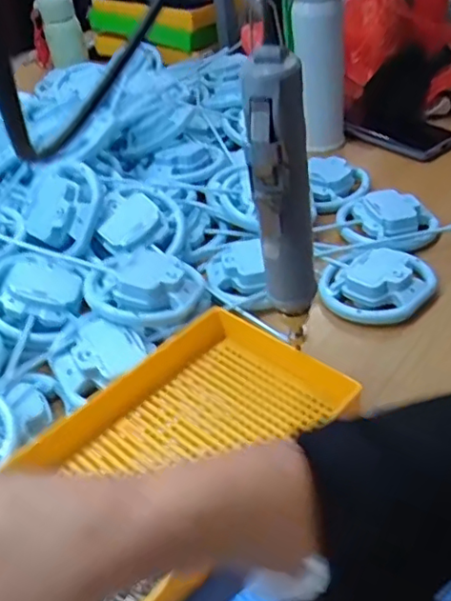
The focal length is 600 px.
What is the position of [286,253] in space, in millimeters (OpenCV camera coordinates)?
(36, -28, 355)

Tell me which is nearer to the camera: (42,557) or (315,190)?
(42,557)

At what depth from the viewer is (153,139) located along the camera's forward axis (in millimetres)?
748

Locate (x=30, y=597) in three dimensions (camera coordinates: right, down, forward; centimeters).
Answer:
(-5.9, 9.0, 18.3)

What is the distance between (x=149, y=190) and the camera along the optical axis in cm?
63.9

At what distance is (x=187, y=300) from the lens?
0.52 metres

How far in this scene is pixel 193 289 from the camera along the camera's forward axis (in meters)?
0.53

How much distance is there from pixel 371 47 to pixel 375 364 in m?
0.60

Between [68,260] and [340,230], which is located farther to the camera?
[340,230]

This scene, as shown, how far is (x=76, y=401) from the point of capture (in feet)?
1.56

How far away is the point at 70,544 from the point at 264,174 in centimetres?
20.4

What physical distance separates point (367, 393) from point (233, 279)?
6.54 inches

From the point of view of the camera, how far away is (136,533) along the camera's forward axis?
7.77 inches

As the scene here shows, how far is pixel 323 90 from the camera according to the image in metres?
0.81

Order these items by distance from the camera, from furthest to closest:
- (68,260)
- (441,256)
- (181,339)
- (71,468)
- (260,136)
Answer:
(441,256)
(68,260)
(181,339)
(71,468)
(260,136)

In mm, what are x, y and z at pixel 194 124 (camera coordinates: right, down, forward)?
(-41, -238, 818)

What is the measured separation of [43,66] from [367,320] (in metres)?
1.03

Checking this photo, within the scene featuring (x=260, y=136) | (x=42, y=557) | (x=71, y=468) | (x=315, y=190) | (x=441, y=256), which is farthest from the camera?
(x=315, y=190)

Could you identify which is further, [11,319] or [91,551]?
[11,319]

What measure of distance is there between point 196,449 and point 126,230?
255mm

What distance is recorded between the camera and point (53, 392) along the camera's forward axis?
1.646 ft

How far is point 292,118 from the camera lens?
0.31m

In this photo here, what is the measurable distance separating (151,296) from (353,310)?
0.592 ft
